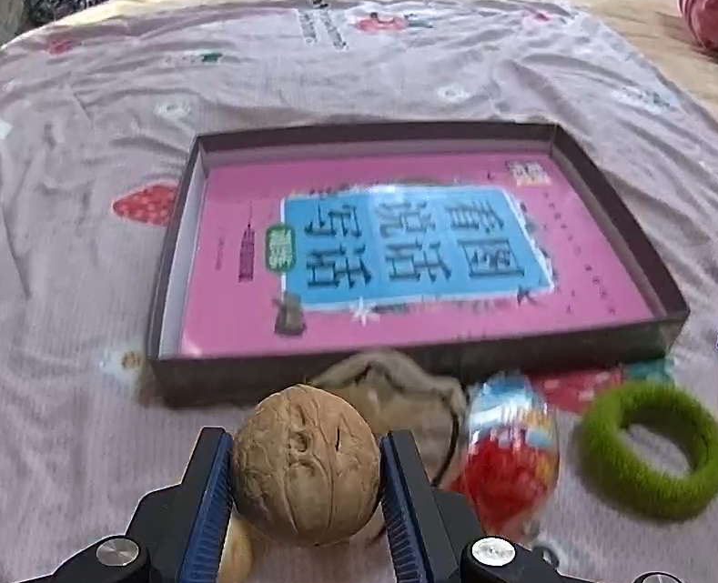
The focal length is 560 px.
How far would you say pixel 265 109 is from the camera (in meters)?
0.49

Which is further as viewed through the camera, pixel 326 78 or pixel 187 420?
pixel 326 78

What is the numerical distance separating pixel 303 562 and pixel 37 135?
487mm

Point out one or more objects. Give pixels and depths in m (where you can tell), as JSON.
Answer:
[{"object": "walnut", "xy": [306, 464], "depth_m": 0.104}, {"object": "shallow dark box tray", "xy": [174, 268], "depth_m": 0.329}, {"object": "red snack bag", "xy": [508, 459], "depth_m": 0.203}, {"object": "green hair ring", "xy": [653, 450]}]

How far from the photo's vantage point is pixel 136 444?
0.843 feet

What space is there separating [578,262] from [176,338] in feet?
0.85

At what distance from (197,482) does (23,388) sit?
0.778ft

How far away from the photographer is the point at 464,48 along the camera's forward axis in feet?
2.09

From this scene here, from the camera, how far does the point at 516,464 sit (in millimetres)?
202

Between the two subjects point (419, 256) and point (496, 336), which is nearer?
point (496, 336)

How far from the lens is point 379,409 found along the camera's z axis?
0.712 feet

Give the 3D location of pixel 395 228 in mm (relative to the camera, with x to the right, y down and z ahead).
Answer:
(25, -43, 382)

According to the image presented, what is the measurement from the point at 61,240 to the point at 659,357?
16.18 inches

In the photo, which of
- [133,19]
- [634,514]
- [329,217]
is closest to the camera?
[634,514]

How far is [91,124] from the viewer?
49.5 cm

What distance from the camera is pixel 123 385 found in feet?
0.93

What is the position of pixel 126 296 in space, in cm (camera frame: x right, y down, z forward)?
(-14.6, 0.3, 33.4)

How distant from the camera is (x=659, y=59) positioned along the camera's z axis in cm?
71.7
